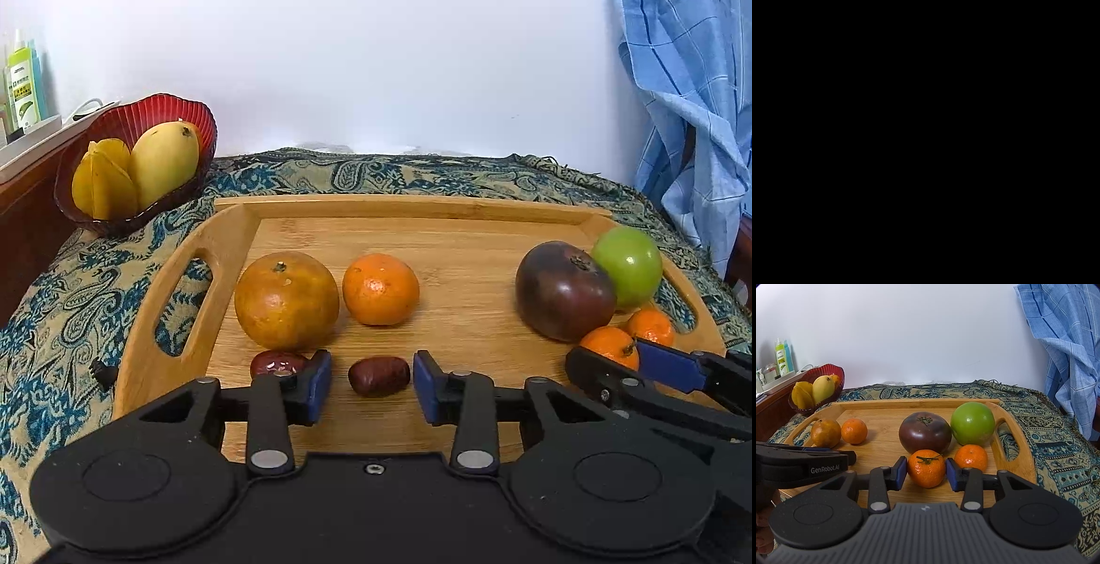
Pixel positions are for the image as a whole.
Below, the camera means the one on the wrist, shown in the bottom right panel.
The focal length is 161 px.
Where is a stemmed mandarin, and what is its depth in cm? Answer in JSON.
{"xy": [926, 468], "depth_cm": 14.8}
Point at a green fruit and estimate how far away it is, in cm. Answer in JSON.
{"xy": [972, 423], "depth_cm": 18.3}
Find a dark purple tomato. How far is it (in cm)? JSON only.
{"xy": [925, 431], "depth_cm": 18.1}
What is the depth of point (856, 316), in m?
0.49
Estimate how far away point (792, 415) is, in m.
0.43
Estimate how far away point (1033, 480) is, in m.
0.12
